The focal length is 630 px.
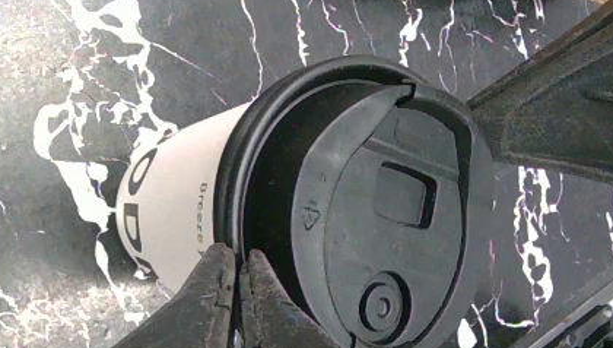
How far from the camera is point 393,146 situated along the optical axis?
0.16m

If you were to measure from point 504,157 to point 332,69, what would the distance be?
59 mm

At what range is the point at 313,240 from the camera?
144 millimetres

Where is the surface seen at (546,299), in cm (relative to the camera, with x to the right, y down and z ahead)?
(15.3, 8.0, 41.8)

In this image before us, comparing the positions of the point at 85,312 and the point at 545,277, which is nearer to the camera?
the point at 85,312

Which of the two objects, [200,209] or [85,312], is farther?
[85,312]

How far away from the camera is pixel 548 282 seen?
0.42 metres

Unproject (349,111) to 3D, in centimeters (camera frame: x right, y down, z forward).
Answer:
(1.0, -1.4, 14.9)

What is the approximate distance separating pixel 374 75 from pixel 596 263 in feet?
1.16

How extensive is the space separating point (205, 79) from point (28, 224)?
9.5 cm

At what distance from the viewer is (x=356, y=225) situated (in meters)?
0.15

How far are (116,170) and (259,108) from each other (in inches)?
4.41

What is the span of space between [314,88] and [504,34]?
0.27 meters

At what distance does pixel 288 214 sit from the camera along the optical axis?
0.466 feet

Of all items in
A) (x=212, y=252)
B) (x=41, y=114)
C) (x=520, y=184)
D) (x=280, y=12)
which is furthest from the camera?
(x=520, y=184)

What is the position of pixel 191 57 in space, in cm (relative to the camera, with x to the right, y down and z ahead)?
(-4.9, -4.9, 26.4)

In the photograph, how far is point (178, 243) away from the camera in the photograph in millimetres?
182

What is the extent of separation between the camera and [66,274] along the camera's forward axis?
0.755 ft

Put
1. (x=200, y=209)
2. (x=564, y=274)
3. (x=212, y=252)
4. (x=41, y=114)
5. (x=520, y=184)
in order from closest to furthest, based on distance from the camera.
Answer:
(x=212, y=252) → (x=200, y=209) → (x=41, y=114) → (x=520, y=184) → (x=564, y=274)

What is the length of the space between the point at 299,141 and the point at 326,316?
0.135ft

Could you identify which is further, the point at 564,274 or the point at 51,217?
the point at 564,274

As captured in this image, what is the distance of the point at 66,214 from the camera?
23.0cm

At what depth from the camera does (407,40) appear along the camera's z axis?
1.128 ft
